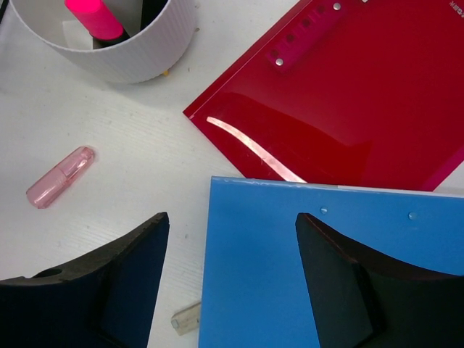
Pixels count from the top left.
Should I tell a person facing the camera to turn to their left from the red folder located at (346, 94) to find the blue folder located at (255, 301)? no
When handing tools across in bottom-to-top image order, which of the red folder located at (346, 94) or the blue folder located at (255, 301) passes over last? the red folder
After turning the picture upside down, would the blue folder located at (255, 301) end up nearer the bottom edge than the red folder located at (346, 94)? no
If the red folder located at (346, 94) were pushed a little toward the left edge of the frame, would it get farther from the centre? no
